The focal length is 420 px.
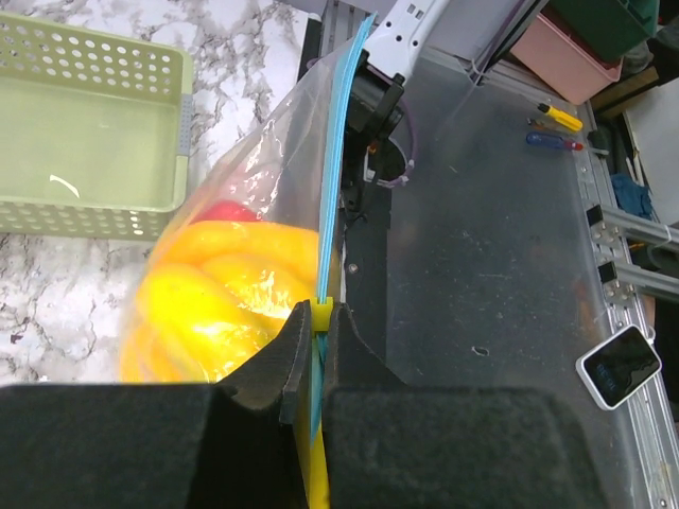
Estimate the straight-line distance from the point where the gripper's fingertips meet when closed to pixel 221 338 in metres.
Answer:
0.040

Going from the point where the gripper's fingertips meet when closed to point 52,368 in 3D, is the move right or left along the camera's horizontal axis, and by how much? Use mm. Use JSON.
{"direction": "left", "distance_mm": 255}

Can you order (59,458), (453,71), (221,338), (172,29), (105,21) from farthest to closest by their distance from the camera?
1. (453,71)
2. (172,29)
3. (105,21)
4. (221,338)
5. (59,458)

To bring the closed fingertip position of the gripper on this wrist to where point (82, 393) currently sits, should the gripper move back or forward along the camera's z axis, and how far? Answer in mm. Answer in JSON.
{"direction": "back", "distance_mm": 116}

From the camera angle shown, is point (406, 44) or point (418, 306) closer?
point (406, 44)

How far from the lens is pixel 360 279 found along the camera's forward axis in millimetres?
520

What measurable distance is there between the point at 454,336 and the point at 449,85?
0.464 meters

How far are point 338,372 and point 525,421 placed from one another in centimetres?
5.6

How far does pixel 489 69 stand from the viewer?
0.782 meters

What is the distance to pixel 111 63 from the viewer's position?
0.459 metres

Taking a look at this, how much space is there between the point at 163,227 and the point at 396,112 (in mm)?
286

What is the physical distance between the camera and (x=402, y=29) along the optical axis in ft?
1.418

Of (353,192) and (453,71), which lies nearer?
(353,192)

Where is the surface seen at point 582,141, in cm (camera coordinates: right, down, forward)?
(48.1, -23.7, 82.6)

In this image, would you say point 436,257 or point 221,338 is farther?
point 436,257

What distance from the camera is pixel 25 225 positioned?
38.7 centimetres

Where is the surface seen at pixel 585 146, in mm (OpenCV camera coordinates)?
(483, -225, 822)

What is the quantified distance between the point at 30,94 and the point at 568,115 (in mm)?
864

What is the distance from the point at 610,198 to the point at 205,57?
0.750 meters

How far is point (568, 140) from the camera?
2.590 ft

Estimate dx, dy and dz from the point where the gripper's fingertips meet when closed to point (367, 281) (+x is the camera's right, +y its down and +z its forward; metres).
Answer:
(0.037, 0.009, 0.373)

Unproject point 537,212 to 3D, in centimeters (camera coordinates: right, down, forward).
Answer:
(32.4, -7.9, 69.1)

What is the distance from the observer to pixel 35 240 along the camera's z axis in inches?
16.04

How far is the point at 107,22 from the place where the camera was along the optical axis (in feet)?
1.775

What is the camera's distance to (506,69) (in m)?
0.828

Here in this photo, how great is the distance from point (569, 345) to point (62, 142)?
0.703 metres

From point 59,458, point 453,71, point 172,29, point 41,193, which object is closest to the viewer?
point 59,458
